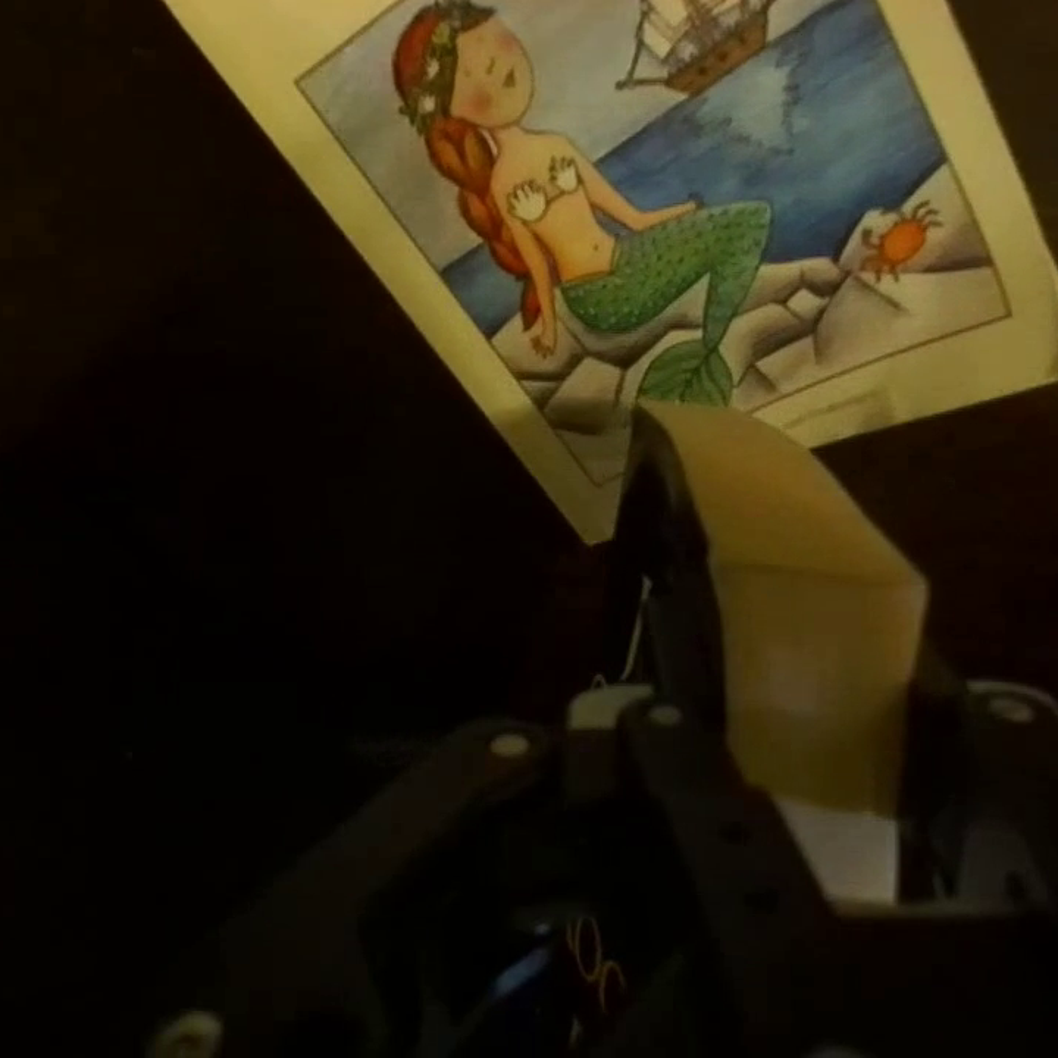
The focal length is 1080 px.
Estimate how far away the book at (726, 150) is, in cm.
22.4
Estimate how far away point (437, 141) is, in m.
0.227
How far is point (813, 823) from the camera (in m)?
0.143
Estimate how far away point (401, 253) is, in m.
0.239
